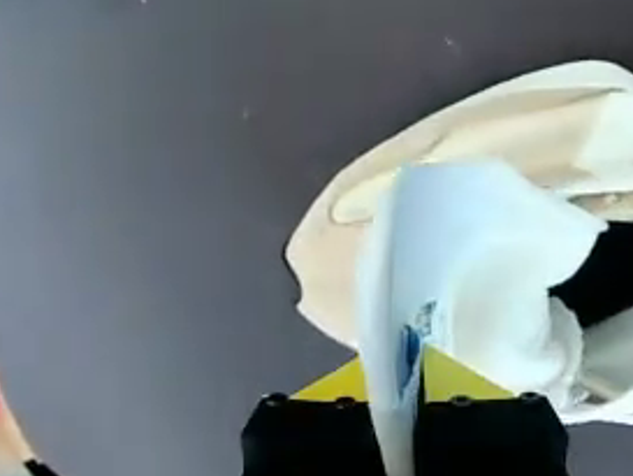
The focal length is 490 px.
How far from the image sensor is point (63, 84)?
1.026 feet

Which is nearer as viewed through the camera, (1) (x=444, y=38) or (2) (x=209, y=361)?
(1) (x=444, y=38)

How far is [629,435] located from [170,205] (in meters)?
0.286

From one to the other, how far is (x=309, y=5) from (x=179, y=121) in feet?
0.336

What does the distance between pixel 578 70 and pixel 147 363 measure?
345 mm

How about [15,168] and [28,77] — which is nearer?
[28,77]

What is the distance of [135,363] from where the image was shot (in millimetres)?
368

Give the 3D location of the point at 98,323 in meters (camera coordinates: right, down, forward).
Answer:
(-0.183, 0.076, 0.378)

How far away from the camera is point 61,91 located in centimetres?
31.6

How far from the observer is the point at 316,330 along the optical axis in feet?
0.868

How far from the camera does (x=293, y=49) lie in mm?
218

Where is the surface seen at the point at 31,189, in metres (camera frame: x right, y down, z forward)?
(-0.251, -0.031, 0.375)

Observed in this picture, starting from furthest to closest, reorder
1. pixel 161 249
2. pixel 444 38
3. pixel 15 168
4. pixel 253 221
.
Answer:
pixel 15 168 > pixel 161 249 > pixel 253 221 > pixel 444 38

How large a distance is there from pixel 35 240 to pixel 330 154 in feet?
1.040

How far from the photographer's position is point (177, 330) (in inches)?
12.76

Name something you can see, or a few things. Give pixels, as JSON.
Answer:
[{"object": "white tongue", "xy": [469, 254]}]

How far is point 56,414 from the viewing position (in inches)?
20.30

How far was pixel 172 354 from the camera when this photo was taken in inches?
13.26
